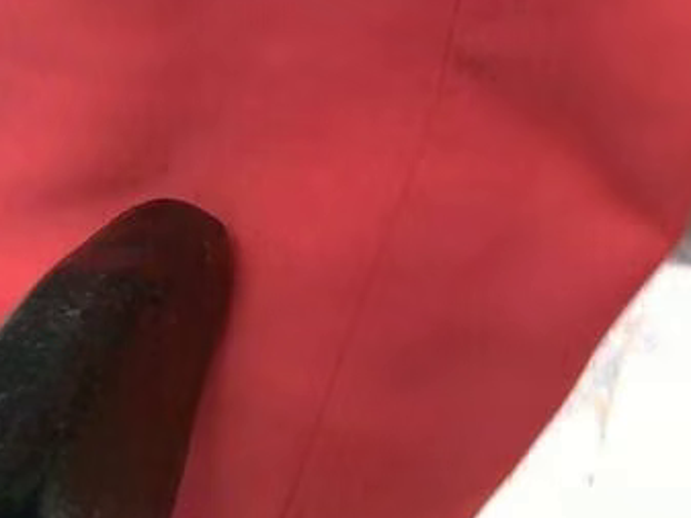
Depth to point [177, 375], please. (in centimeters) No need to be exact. about 8 cm
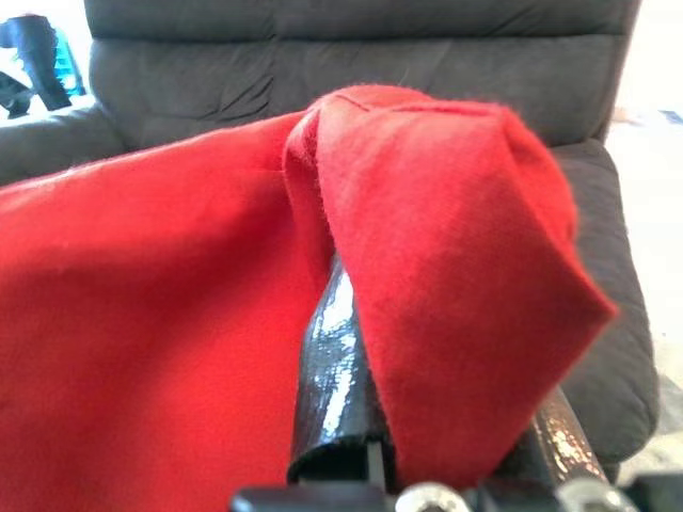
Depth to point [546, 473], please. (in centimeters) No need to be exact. about 7 cm
